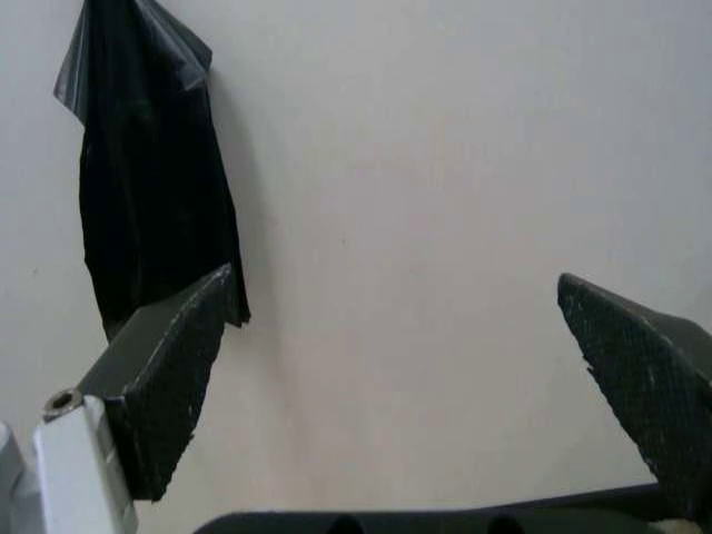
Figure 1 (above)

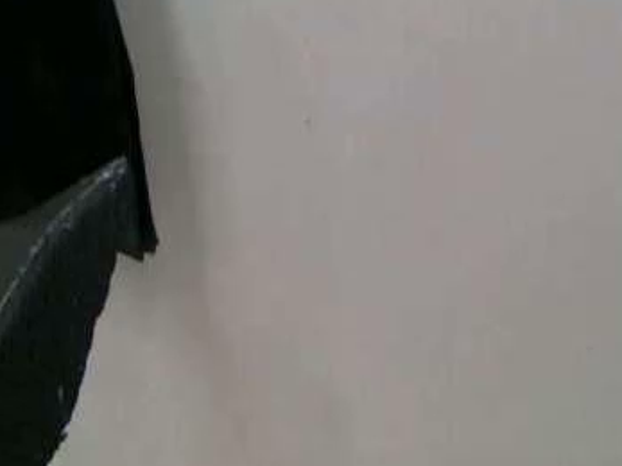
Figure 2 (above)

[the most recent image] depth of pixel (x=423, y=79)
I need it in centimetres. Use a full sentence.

Relative to the camera, pixel (x=423, y=79) sits at a depth of 49.0 centimeters.

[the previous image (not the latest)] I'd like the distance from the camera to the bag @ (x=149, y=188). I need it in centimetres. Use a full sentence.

The bag @ (x=149, y=188) appears at a camera distance of 46.0 centimeters.

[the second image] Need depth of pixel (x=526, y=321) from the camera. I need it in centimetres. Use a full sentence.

Seen from the camera, pixel (x=526, y=321) lies at a depth of 54.5 centimeters.

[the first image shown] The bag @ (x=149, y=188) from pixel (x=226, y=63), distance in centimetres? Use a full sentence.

The distance from the bag @ (x=149, y=188) to pixel (x=226, y=63) is 15.7 centimeters.

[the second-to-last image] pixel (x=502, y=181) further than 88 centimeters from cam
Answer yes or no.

no

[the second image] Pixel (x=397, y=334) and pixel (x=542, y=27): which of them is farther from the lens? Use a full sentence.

Depth comparison of pixel (x=397, y=334) and pixel (x=542, y=27): the farther is pixel (x=397, y=334).

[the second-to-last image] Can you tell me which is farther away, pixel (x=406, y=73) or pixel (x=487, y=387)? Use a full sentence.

Comparing pixel (x=406, y=73) with pixel (x=487, y=387), the object at greater depth is pixel (x=487, y=387).

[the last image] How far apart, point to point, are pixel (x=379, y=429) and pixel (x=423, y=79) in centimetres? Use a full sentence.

The vector from pixel (x=379, y=429) to pixel (x=423, y=79) has a length of 26.9 centimeters.

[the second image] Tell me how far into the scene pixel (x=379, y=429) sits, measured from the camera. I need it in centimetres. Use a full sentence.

The scene depth at pixel (x=379, y=429) is 59.7 centimeters.

